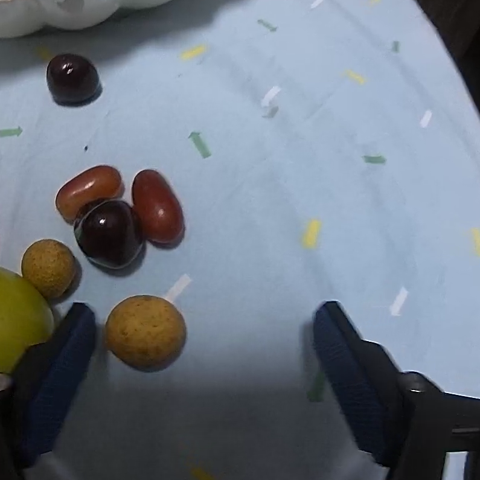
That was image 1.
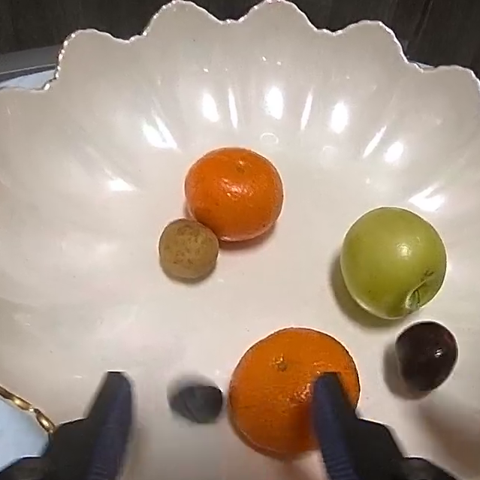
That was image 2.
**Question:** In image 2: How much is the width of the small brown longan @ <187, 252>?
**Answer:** Measured across, the small brown longan @ <187, 252> comes to 27 mm.

